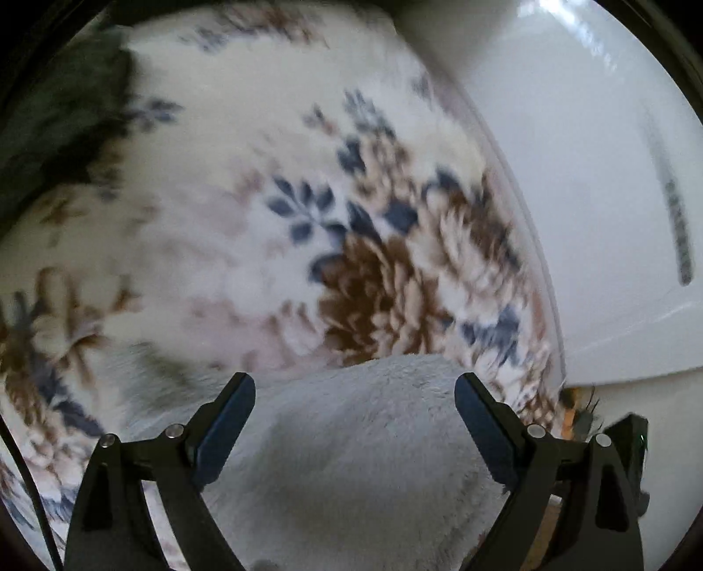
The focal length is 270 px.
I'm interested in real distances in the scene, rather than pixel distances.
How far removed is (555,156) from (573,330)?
0.334 meters

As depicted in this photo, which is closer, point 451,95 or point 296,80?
point 296,80

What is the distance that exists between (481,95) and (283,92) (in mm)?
423

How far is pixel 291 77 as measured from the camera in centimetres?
21.3

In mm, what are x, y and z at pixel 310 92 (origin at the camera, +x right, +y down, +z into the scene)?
(-40, -208, 216)

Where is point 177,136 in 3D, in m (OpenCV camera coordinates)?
(-0.142, -0.130, 0.158)

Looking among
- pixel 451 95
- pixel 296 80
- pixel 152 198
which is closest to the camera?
pixel 152 198

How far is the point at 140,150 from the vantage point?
0.463 feet

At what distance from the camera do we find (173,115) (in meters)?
0.162

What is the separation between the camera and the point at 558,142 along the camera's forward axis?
1.026 ft

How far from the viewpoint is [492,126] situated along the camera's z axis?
0.396 m

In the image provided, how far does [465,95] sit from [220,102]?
1.328 feet

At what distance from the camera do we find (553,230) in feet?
1.260

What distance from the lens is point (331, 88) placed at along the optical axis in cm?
22.7

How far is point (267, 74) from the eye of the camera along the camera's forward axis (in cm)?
20.4

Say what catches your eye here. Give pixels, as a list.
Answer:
- white appliance (615, 220)
- grey fleece pants (365, 461)
- floral blanket (246, 229)

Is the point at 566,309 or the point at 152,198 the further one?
the point at 566,309

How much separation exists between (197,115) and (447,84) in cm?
38.6
